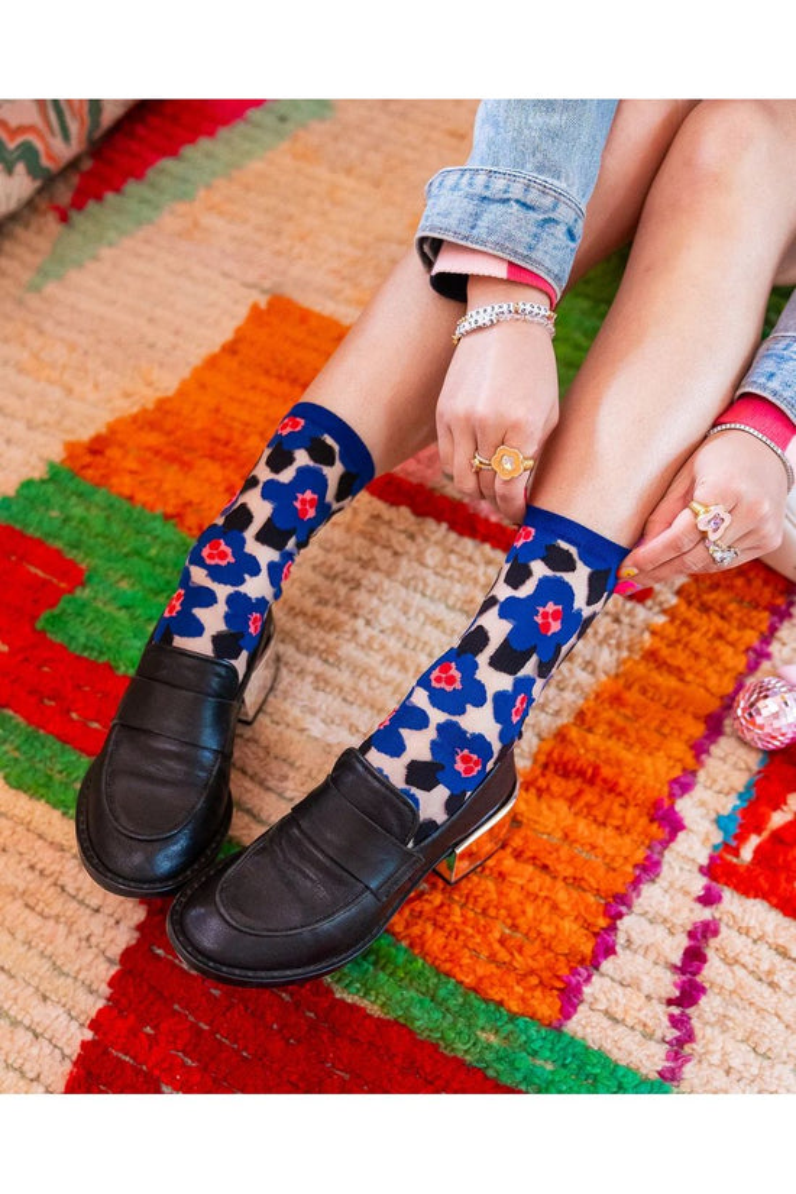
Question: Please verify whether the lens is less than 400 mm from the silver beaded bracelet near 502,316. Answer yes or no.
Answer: no

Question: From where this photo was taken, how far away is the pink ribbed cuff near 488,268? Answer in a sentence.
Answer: The estimated depth of the pink ribbed cuff near 488,268 from the camera is 894 mm.

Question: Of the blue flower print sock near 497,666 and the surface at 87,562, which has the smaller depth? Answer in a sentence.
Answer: Comparing the blue flower print sock near 497,666 with the surface at 87,562, the nearer to the camera is the blue flower print sock near 497,666.

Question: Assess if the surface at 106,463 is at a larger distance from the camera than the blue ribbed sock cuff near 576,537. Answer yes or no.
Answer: yes

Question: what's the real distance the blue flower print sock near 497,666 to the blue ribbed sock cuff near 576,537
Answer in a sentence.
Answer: The segment joining the blue flower print sock near 497,666 and the blue ribbed sock cuff near 576,537 has a length of 97 mm.

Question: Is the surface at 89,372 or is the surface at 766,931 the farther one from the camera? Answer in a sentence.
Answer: From the camera's viewpoint, the farther of the surface at 89,372 and the surface at 766,931 is the surface at 89,372.

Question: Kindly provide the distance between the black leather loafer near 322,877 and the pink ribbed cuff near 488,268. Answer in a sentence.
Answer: The distance separating the black leather loafer near 322,877 and the pink ribbed cuff near 488,268 is roughly 400 mm.

